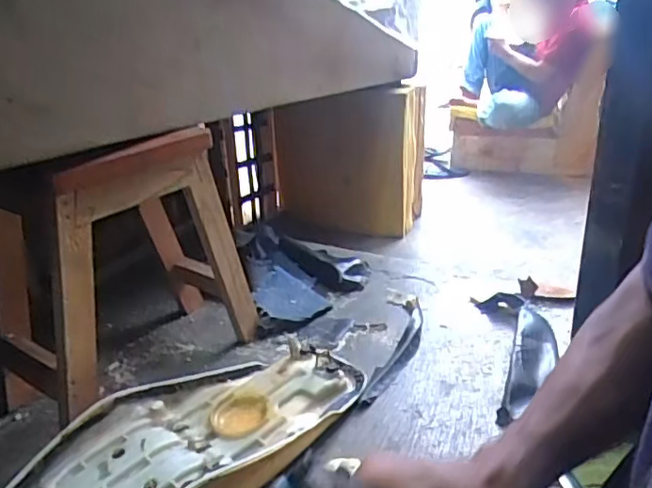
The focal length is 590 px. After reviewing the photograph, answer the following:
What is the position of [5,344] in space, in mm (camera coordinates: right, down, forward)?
(-543, 174, 1057)

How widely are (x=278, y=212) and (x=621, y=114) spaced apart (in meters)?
1.707

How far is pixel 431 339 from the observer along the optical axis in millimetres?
1241

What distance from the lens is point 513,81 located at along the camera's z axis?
224.5 cm

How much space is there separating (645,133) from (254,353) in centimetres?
84.9

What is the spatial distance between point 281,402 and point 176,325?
1.433 ft

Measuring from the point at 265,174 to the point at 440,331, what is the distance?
1.032m

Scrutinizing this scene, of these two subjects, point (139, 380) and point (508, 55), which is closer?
point (139, 380)

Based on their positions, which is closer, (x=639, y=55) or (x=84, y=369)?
(x=639, y=55)

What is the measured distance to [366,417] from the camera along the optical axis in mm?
1028

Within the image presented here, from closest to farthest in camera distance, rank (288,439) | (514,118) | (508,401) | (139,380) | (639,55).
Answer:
(639,55) < (288,439) < (508,401) < (139,380) < (514,118)

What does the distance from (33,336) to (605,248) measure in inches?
37.34

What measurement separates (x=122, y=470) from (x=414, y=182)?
55.15 inches

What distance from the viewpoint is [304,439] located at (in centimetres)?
93.0

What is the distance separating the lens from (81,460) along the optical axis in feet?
2.978

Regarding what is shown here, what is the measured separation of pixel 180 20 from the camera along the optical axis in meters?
1.092

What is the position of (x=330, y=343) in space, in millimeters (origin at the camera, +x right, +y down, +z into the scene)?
(12, 213, 1253)

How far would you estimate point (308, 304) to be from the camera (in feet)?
4.480

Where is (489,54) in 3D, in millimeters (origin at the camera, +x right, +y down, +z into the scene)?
(634, -729, 2282)

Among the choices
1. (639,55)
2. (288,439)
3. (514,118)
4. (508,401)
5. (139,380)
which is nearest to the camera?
(639,55)

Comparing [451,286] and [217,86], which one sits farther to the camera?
[451,286]

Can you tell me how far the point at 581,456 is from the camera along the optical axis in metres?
0.349

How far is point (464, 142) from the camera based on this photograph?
8.236ft
